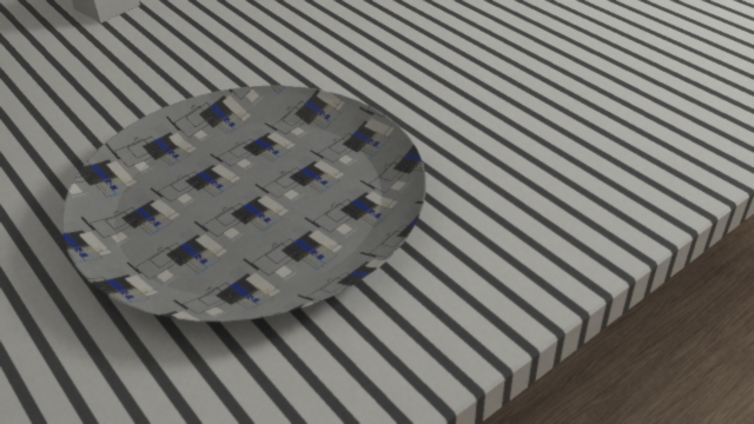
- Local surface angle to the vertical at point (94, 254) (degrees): 67
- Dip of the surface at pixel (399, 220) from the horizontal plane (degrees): 24
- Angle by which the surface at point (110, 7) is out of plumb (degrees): 0
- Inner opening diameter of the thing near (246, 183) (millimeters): 242
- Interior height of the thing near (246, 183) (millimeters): 13
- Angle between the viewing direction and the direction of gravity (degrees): 48
